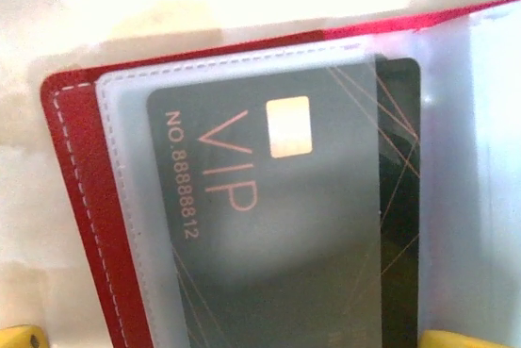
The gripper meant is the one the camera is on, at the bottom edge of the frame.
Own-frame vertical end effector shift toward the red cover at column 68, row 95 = up
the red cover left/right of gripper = left
